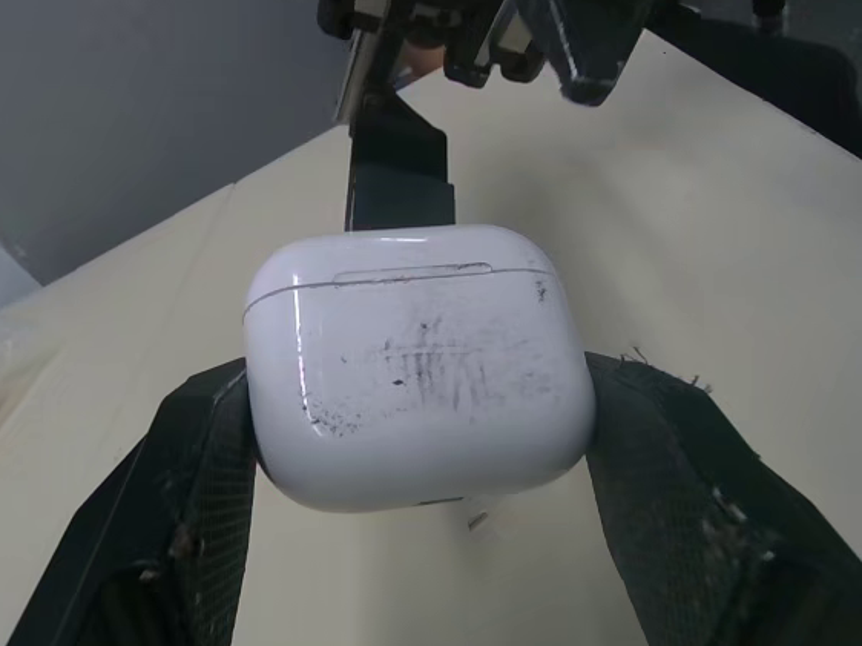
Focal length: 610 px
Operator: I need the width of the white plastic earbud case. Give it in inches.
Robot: 1.9
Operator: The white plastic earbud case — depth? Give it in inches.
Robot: 3.3
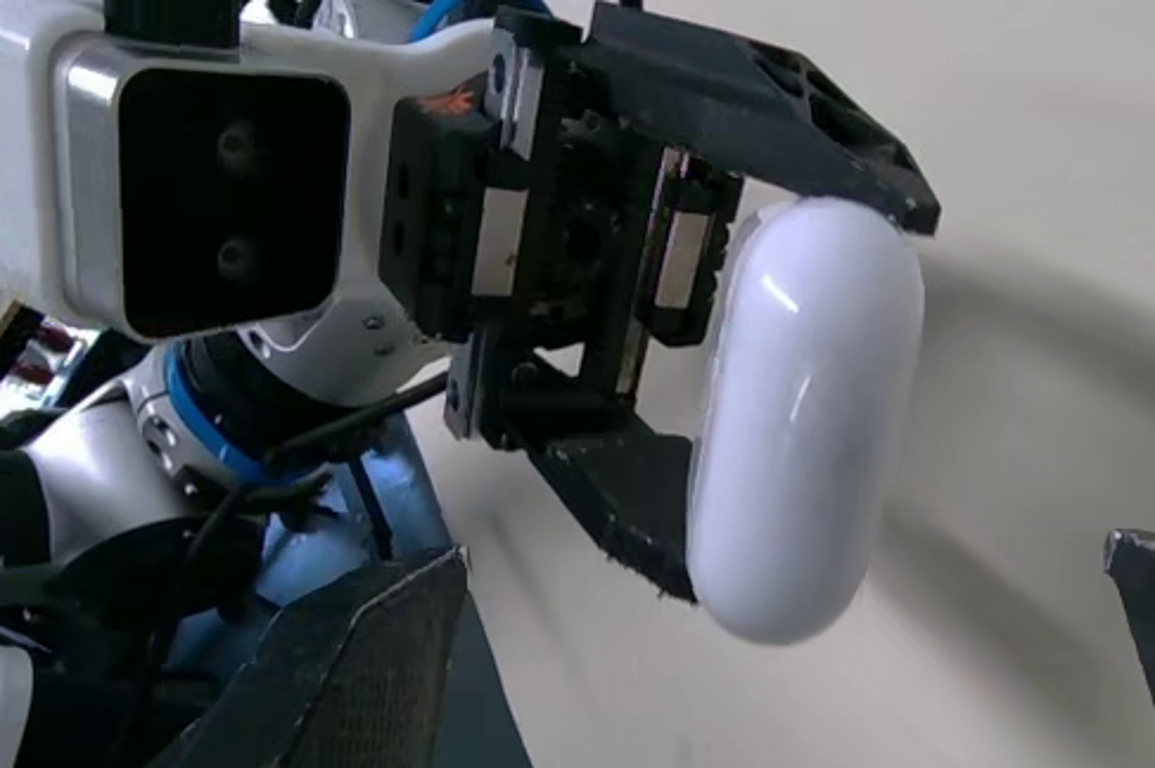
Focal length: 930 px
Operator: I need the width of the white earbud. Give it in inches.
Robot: 0.8
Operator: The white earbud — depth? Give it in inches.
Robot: 3.4
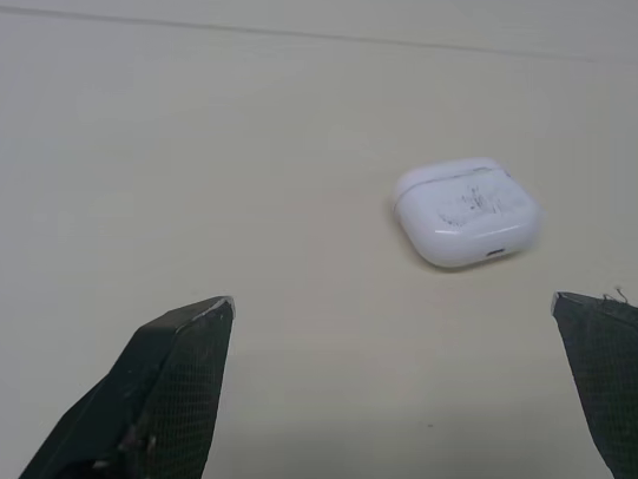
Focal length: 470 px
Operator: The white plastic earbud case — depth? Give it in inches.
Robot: 6.4
